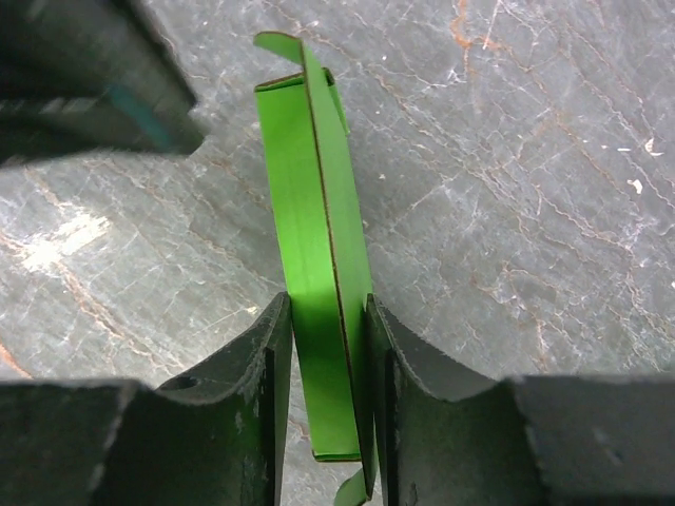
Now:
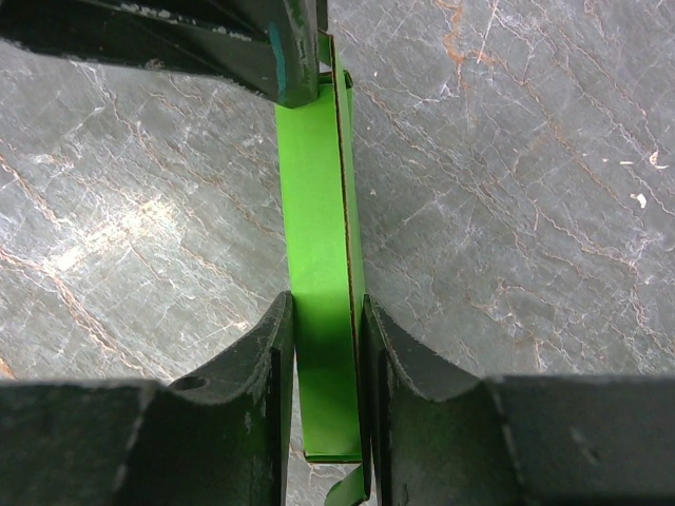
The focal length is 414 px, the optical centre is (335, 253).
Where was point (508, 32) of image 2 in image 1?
[513, 18]
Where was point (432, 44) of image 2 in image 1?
[440, 29]
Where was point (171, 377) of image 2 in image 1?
[181, 364]
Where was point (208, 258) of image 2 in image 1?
[217, 243]
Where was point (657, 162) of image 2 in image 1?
[652, 149]
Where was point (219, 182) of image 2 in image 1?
[228, 165]
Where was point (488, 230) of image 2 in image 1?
[494, 214]
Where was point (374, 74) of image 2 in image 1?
[383, 58]
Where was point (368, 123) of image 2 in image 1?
[377, 108]
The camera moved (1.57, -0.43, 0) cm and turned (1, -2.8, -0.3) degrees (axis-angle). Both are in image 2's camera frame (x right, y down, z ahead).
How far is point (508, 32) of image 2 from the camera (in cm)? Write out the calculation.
In image 1: (513, 18)
Lens distortion: small
Corrected for the turn = (513, 18) rotated by (-1, 2.8, 0.3) degrees = (537, 23)
Shift in x = 537 - 508 = 29 px
Pixels from centre = 537 - 335 = 202 px
Depth = (focal length × move right - pixels from centre × move ahead) / shift = (414 × 1.57 - 202 × 0) / 29 = (649.98 - 0) / 29 = 649.98 / 29 = 22.4 cm
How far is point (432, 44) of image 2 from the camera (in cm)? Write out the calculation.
In image 1: (440, 29)
Lens distortion: small
Corrected for the turn = (440, 29) rotated by (-1, 2.8, 0.3) degrees = (462, 36)
Shift in x = 462 - 432 = 30 px
Pixels from centre = 462 - 335 = 127 px
Depth = (focal length × move right - pixels from centre × move ahead) / shift = (414 × 1.57 - 127 × 0) / 30 = (649.98 - 0) / 30 = 649.98 / 30 = 21.7 cm
